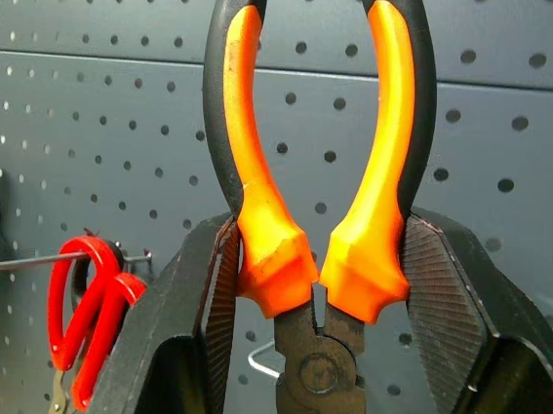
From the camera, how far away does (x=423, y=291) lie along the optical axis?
0.267 ft

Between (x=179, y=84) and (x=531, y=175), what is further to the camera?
(x=179, y=84)

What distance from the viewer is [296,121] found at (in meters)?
0.189

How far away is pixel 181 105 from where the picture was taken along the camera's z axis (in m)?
0.214

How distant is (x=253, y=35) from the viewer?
87 mm

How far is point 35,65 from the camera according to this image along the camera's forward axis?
26.2cm

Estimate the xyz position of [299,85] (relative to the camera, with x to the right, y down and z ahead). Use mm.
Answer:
(12, -60, 188)

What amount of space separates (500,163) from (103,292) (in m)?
0.197

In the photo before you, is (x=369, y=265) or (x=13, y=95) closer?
(x=369, y=265)

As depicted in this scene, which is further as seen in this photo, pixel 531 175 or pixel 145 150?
pixel 145 150

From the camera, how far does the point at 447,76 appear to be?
16.4 cm

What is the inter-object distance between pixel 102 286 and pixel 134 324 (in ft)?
0.489

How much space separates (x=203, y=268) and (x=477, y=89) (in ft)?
0.478

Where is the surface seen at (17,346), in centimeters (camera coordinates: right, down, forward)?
(-19.4, 10.5, 28.7)

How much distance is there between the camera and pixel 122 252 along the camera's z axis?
229 millimetres

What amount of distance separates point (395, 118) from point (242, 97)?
0.112ft

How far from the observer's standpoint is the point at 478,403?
65mm

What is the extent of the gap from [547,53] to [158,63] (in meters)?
0.191

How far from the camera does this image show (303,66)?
7.35 inches

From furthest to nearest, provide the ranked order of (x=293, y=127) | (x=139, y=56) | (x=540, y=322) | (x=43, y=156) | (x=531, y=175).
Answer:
(x=43, y=156) → (x=139, y=56) → (x=293, y=127) → (x=531, y=175) → (x=540, y=322)

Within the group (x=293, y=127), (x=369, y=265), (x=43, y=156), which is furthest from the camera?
(x=43, y=156)

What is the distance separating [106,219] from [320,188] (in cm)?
14.1

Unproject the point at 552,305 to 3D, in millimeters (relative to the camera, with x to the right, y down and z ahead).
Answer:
(114, 41, 156)
